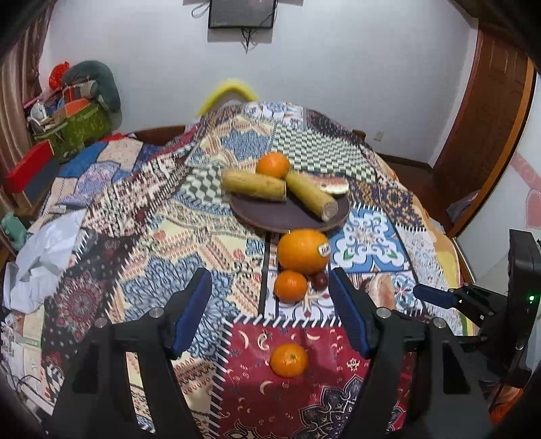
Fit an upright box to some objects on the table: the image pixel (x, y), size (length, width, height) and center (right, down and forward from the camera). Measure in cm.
- large orange fruit: [290, 286], [3.5, 2.9, 2.4], [2.1, 7.6, 21.6] cm
- large orange fruit: [305, 251], [5.4, 3.8, 5.3], [3.4, 4.3, 23.0] cm

